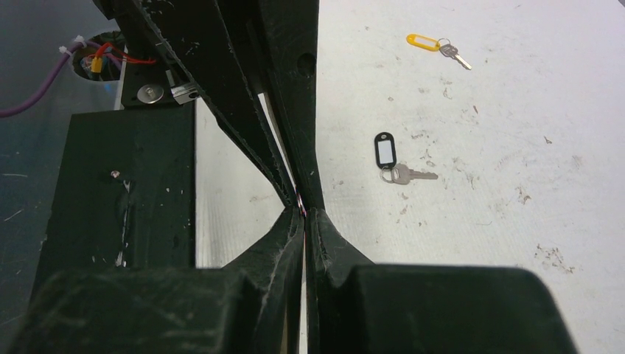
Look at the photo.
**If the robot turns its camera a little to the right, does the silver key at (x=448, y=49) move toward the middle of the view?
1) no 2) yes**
2

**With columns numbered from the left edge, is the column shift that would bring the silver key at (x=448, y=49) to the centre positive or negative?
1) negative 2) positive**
1

